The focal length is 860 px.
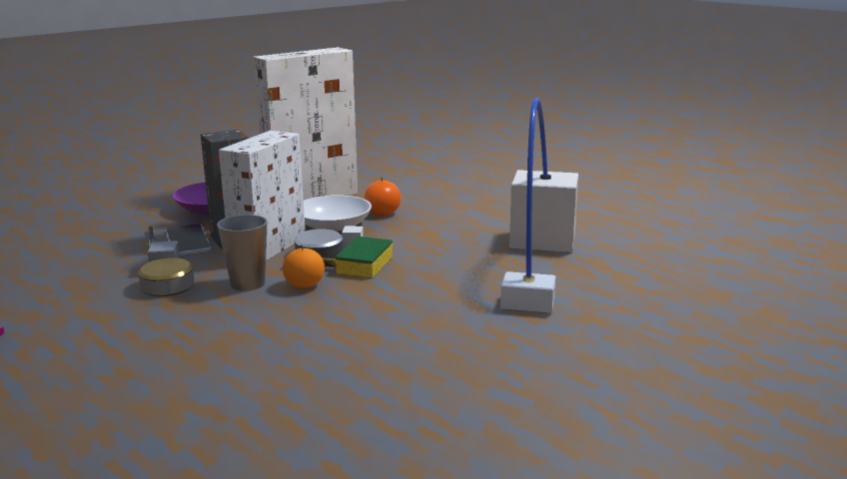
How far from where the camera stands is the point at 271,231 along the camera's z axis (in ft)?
4.94

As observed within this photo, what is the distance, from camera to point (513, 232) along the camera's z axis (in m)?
1.53

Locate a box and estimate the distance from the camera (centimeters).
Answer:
(314, 113), 174.0 centimeters

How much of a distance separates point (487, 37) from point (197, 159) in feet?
7.59

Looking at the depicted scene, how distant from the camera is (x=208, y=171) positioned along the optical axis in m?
1.54

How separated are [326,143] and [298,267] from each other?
484 millimetres

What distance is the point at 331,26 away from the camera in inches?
180.34

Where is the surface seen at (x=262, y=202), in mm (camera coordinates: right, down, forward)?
(-275, -64, 1469)

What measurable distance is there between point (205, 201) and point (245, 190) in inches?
15.38

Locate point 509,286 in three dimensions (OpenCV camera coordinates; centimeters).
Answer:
(13.0, 7.1, 129.5)

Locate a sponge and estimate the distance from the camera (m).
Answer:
[364,256], 1.431 m

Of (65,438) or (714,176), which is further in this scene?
(714,176)

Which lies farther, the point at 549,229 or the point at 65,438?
the point at 549,229

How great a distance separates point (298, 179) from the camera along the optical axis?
1559 mm

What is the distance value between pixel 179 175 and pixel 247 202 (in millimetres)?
621

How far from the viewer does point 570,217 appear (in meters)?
1.50

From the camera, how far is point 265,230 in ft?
4.49

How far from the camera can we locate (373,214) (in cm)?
173.3

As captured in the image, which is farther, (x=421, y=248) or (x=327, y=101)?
(x=327, y=101)
